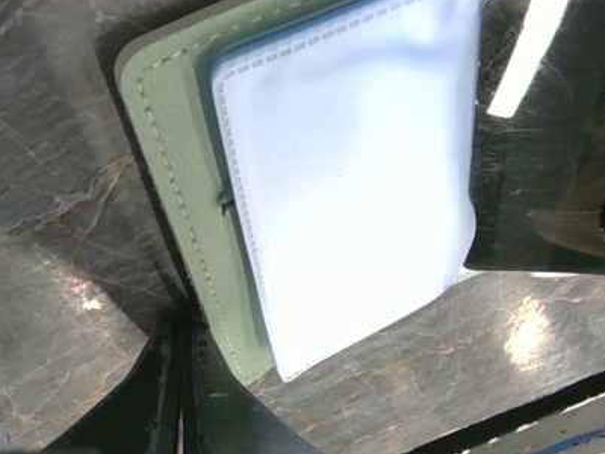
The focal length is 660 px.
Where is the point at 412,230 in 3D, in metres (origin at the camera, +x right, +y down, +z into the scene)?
(0.022, 0.001, 0.142)

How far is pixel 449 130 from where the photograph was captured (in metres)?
0.125

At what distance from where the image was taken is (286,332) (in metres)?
0.146

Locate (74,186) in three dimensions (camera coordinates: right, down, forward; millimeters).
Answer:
(-37, -7, 103)

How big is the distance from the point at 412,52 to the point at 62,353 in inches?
3.60

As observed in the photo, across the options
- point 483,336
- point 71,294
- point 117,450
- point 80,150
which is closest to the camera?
point 117,450

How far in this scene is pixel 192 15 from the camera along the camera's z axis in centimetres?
9.0

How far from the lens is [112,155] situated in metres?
0.102

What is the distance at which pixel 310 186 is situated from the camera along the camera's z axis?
11.7 cm

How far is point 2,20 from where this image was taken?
7.8 cm

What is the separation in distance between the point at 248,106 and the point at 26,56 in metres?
0.033

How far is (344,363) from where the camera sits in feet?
0.644

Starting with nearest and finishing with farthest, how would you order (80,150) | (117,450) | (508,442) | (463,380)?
1. (117,450)
2. (80,150)
3. (463,380)
4. (508,442)

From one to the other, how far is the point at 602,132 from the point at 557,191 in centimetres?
1.7

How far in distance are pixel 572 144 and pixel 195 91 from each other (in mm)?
74

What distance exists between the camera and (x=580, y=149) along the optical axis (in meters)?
0.133

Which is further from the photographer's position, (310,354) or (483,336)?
(483,336)

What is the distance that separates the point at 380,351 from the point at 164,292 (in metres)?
0.087

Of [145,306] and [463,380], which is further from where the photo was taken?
[463,380]

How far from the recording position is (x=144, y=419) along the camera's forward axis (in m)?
0.084

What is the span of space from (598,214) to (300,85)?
78 mm

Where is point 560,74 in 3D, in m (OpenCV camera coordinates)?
(0.042, -0.025, 0.119)

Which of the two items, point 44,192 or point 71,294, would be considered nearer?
point 44,192
